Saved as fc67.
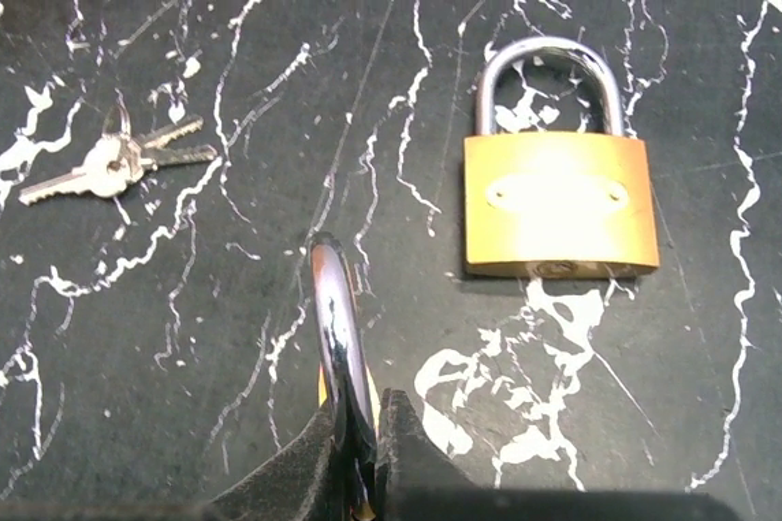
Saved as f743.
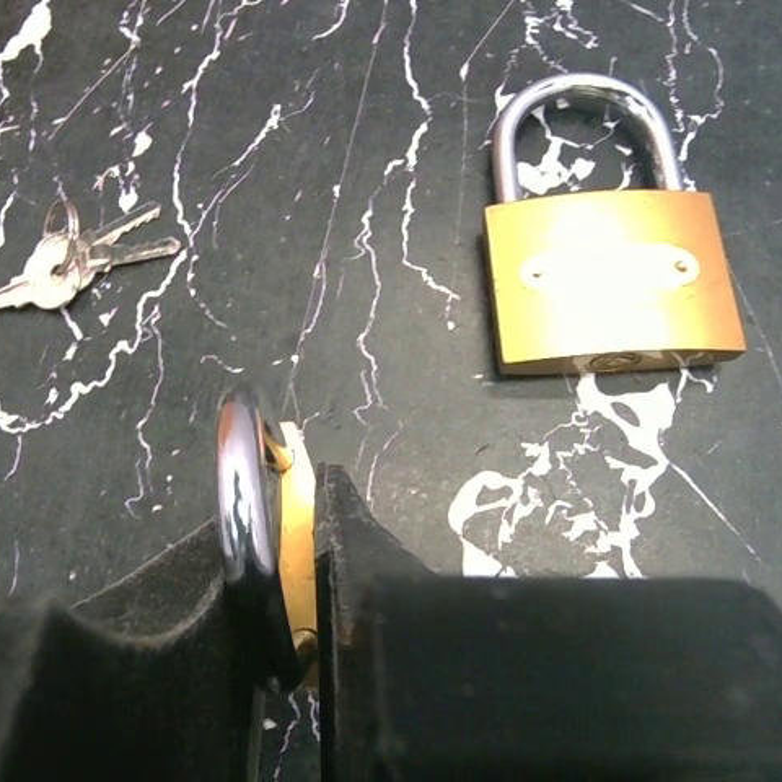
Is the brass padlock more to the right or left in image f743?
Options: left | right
right
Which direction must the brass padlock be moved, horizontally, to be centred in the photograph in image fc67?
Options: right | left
left
